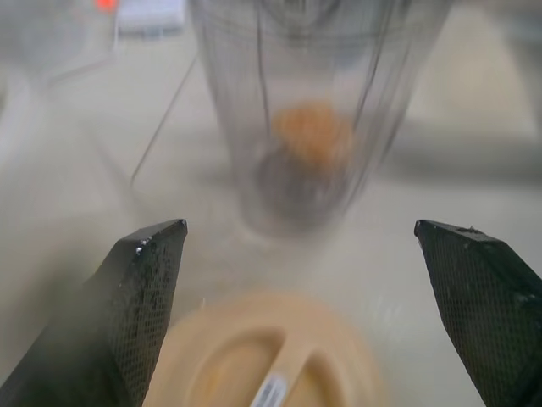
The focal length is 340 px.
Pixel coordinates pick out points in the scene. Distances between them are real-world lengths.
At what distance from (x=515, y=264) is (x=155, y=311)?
0.076m

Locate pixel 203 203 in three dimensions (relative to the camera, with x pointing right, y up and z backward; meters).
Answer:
(-0.050, 0.000, -0.266)

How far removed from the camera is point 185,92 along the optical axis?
1.157 feet

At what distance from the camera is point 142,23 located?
434 mm

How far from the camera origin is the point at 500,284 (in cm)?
6.3

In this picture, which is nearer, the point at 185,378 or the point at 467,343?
the point at 467,343

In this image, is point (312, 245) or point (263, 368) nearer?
point (263, 368)

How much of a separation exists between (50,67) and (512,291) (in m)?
0.486

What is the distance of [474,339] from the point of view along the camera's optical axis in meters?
0.071

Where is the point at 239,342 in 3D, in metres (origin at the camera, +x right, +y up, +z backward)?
(-0.015, -0.075, -0.179)

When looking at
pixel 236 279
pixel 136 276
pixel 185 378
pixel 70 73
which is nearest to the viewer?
pixel 136 276

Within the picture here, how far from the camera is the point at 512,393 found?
61 millimetres

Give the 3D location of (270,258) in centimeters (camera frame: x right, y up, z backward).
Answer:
(0.2, -3.8, -23.4)

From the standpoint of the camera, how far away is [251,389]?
0.159 metres

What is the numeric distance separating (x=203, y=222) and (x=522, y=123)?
31.7 centimetres

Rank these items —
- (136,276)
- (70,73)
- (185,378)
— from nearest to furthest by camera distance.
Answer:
(136,276) → (185,378) → (70,73)

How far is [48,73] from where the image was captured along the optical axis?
389mm

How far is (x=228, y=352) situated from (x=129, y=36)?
1.395ft

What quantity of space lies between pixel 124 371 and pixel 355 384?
140mm

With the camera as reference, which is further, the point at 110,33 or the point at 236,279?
the point at 110,33

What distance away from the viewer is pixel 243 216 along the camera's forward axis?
0.258m

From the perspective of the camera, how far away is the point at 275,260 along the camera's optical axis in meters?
0.233
